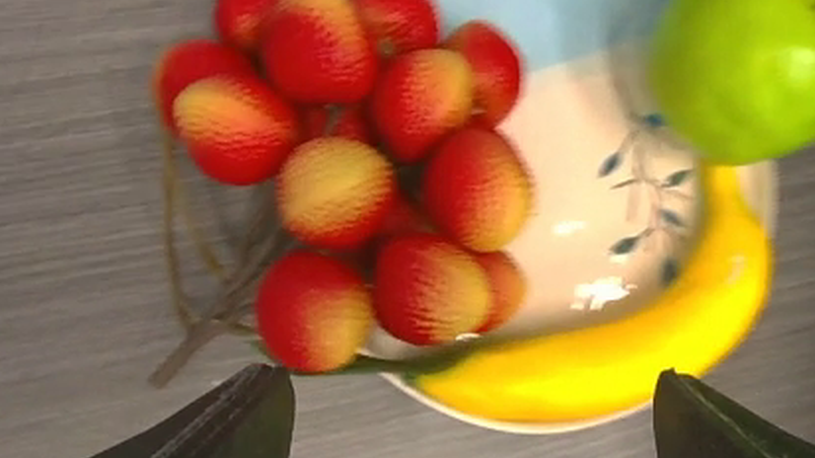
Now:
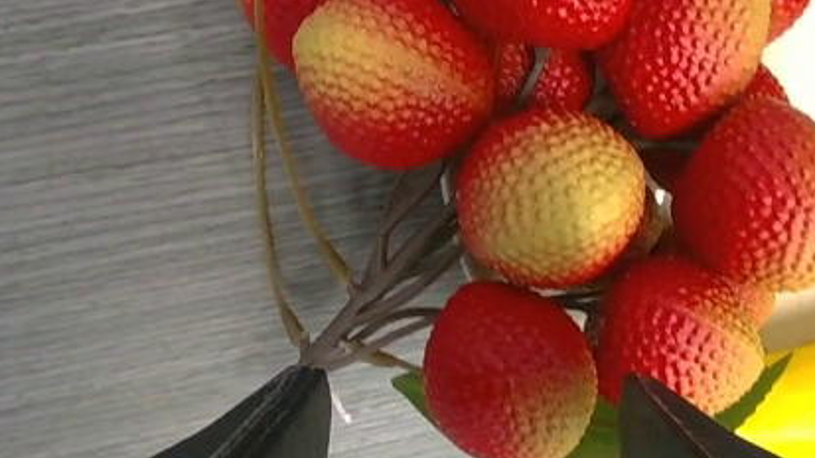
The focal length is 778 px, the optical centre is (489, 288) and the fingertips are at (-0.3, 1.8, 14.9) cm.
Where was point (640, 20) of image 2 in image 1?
[384, 86]
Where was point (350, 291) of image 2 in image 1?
[222, 284]
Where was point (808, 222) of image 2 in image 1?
[487, 191]
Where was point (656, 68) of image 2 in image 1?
[394, 112]
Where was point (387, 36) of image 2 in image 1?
[225, 94]
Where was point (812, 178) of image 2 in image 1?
[486, 163]
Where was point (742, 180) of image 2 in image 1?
[447, 170]
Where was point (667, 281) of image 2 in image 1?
[413, 240]
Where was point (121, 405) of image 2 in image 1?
[58, 387]
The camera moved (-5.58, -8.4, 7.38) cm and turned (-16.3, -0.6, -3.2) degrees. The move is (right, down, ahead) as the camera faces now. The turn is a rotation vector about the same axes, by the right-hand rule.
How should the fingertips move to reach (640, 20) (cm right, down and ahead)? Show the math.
Match in image 1: (384, 86)
Lens distortion: small
Without the rotation = (384, 86) rotated by (16.3, 0.6, 3.2) degrees = (399, -183)
Parallax in x = 399 - 640 = -241 px
Pixels from centre = 399 - 489 = -90 px
Depth = (focal length * move right - pixels from centre * move ahead) / parallax = (778 * (-5.58) - (-90) * 7.38) / (-241) = (-4341.24 - (-664.2)) / (-241) = -3677.04 / (-241) = 15.3 cm
Right of the camera = (x - centre x) * depth / focal length = (640 - 489) * 15.3 / 778 = 3.0 cm
Down from the camera = (y - centre y) * depth / focal length = (20 - 288) * 15.3 / 778 = -5.3 cm
Offset = (right, down, depth) - fingertips = (3.0, -5.3, 15.3) - (-0.3, 1.8, 14.9) = (3.3, -7.1, 0.4) cm
Between the fingers? no
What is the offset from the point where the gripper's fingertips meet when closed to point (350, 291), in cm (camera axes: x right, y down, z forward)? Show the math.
Match in image 1: (222, 284)
Lens distortion: small
Without the rotation = (222, 284) rotated by (16.3, 0.6, 3.2) degrees = (226, 41)
Parallax in y = 41 - 291 = -250 px
Pixels from centre = 41 - 288 = -247 px
Depth = (focal length * move down - pixels from centre * move ahead) / parallax = (778 * (-8.4) - (-247) * 7.38) / (-250) = (-6535.2 - (-1822.86)) / (-250) = -4712.34 / (-250) = 18.8 cm
Right of the camera = (x - centre x) * depth / focal length = (350 - 489) * 18.8 / 778 = -3.4 cm
Down from the camera = (y - centre y) * depth / focal length = (291 - 288) * 18.8 / 778 = 0.1 cm
Offset = (right, down, depth) - fingertips = (-3.4, 0.1, 18.8) - (-0.3, 1.8, 14.9) = (-3.1, -1.7, 3.9) cm
Between the fingers? no
